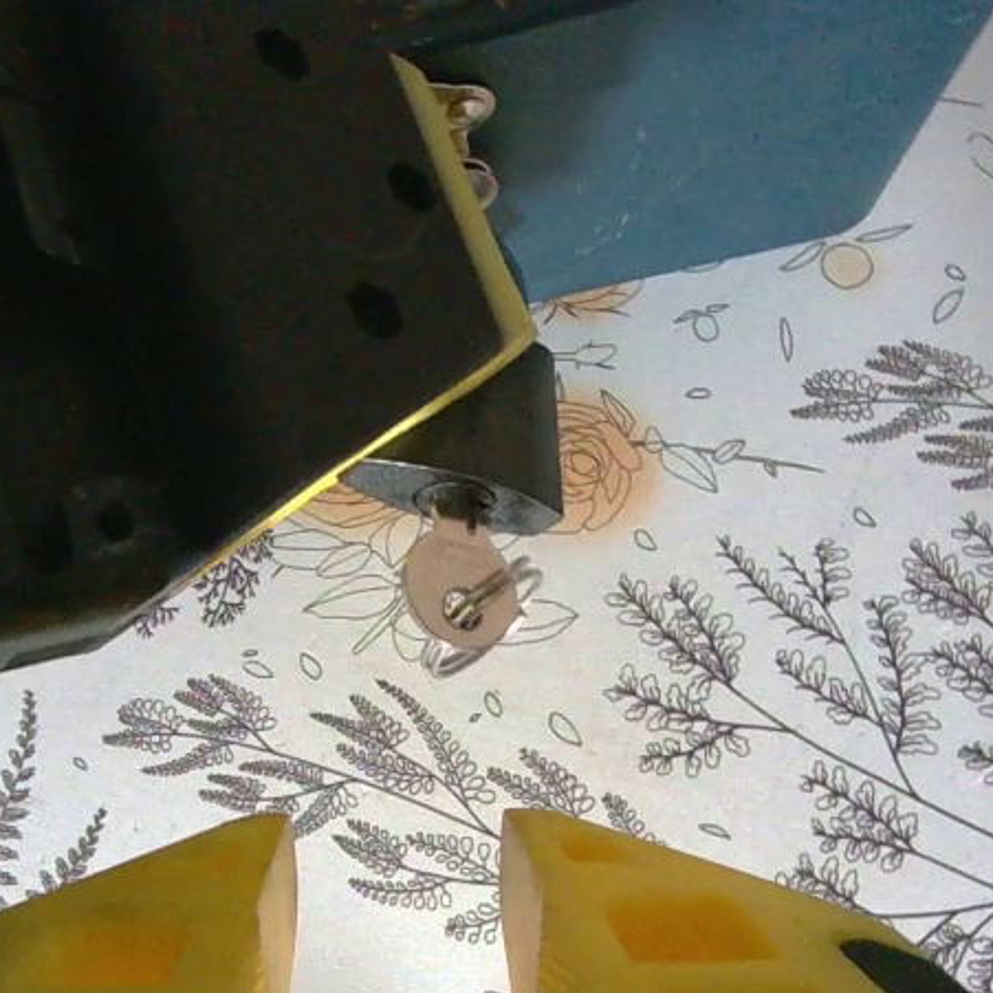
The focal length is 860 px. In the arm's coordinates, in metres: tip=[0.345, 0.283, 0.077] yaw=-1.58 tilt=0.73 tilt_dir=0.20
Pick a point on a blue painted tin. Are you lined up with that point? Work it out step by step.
Blue painted tin: at (712, 135)
Spot straight below the gripper: (458, 822)
Offset right in the image ≈ 0.046 m
Offset up in the image ≈ 0.095 m
Image right, in the arm's axes = (cos(yaw), sin(yaw)) = (cos(-1.58), sin(-1.58)) = (-0.009, -1.000)
Image up, in the arm's axes = (-sin(yaw), cos(yaw)) = (1.000, -0.009)
Move = offset right × image right + offset up × image up = 0.046 × (-0.009, -1.000) + 0.095 × (1.000, -0.009) = (0.095, -0.047) m
New position = tip + move = (0.345, 0.283) + (0.095, -0.047) = (0.440, 0.236) m
Length of the move = √(0.095² + (-0.047)²) = 0.106 m
Lined up (within 0.02 m)? 0.106 ≥ 0.02, so no
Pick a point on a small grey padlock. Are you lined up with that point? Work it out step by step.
Small grey padlock: at (474, 461)
Spot straight below the gripper: (458, 822)
Offset right in the image ≈ 0.011 m
Offset up in the image ≈ 0.046 m
Image right, in the arm's axes = (cos(yaw), sin(yaw)) = (cos(-1.58), sin(-1.58)) = (-0.009, -1.000)
Image up, in the arm's axes = (-sin(yaw), cos(yaw)) = (1.000, -0.009)
Move = offset right × image right + offset up × image up = 0.011 × (-0.009, -1.000) + 0.046 × (1.000, -0.009) = (0.046, -0.011) m
New position = tip + move = (0.345, 0.283) + (0.046, -0.011) = (0.391, 0.272) m
Length of the move = √(0.046² + (-0.011)²) = 0.047 m
Lined up (within 0.02 m)? 0.047 ≥ 0.02, so no
